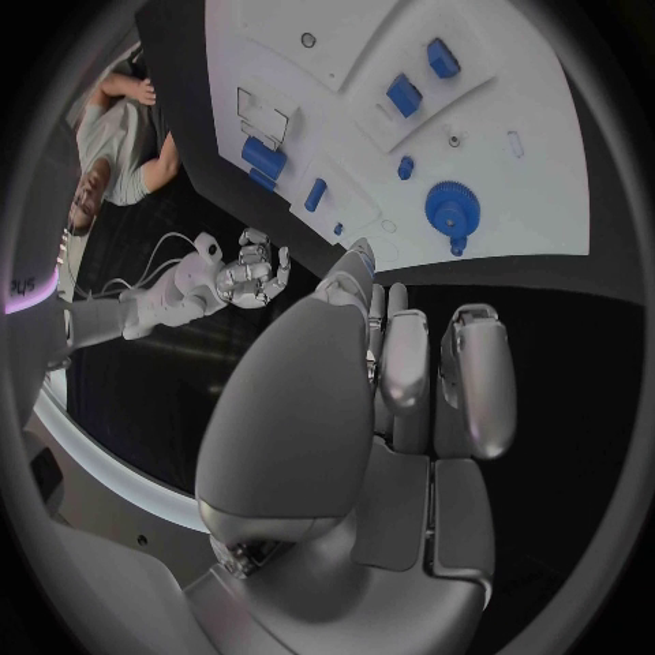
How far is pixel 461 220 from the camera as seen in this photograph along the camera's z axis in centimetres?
14.4

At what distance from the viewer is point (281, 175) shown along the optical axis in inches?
10.06

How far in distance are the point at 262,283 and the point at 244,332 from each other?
2.580ft

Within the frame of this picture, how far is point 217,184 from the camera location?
0.37m

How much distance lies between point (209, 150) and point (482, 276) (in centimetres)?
51.4

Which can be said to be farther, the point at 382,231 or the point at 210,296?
the point at 210,296

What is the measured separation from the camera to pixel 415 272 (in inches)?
12.45

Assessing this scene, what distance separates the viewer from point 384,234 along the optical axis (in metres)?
0.27

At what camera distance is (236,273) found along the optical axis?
0.26 m

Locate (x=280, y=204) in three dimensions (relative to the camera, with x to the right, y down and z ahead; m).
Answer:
(-0.102, -0.210, 0.343)

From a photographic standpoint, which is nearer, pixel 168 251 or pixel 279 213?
pixel 279 213

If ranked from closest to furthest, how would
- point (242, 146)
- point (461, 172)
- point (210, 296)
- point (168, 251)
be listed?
1. point (461, 172)
2. point (242, 146)
3. point (210, 296)
4. point (168, 251)

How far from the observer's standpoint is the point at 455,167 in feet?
0.40

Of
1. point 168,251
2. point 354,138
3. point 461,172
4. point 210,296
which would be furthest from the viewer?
point 168,251

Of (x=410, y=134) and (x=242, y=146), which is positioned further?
(x=242, y=146)

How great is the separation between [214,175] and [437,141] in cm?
45.3

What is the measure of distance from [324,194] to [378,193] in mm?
79

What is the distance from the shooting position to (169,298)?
293 mm

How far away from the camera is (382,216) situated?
0.23 m

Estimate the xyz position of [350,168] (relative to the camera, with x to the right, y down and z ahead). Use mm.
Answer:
(25, -157, 191)

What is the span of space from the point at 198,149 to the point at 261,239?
23.0 centimetres

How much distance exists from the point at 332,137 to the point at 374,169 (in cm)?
5.6

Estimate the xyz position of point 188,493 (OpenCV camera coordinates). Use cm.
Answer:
(-84.8, 79.4, 74.8)
